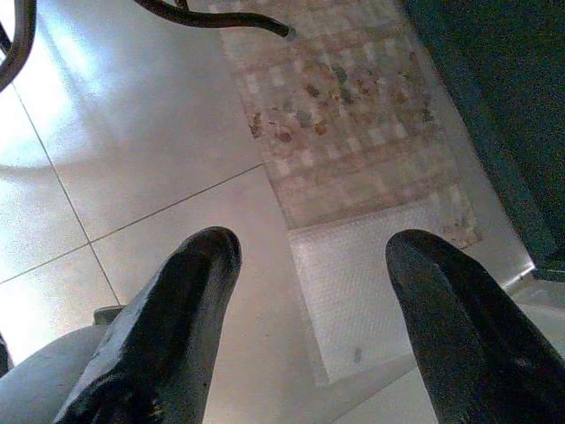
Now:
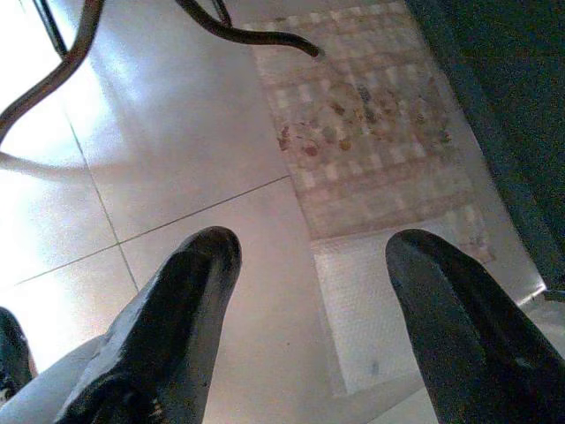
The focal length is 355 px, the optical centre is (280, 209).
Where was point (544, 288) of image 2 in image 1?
[533, 267]
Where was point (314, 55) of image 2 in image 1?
[284, 35]
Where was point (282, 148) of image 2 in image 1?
[255, 136]
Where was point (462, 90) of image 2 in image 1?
[445, 64]
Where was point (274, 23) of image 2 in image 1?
[242, 2]
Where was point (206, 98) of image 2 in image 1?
[171, 87]
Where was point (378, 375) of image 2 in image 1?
[360, 364]
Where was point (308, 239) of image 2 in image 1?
[284, 229]
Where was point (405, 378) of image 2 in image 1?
[387, 365]
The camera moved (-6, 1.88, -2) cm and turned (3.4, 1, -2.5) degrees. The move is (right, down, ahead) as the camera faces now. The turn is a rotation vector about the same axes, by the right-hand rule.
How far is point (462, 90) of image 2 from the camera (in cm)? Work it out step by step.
In image 1: (445, 64)
Lens distortion: small
With the camera's turn undone = (445, 64) rotated by (-3.4, -1, 2.5) degrees = (440, 96)
Parallax in x = 440 - 462 = -22 px
Pixels from centre = 440 - 280 = 160 px
Depth = (focal length * move right - pixels from centre * move ahead) / parallax = (355 * (-6) - 160 * (-2)) / (-22) = (-2130 - (-320)) / (-22) = -1810 / (-22) = 82.3 cm
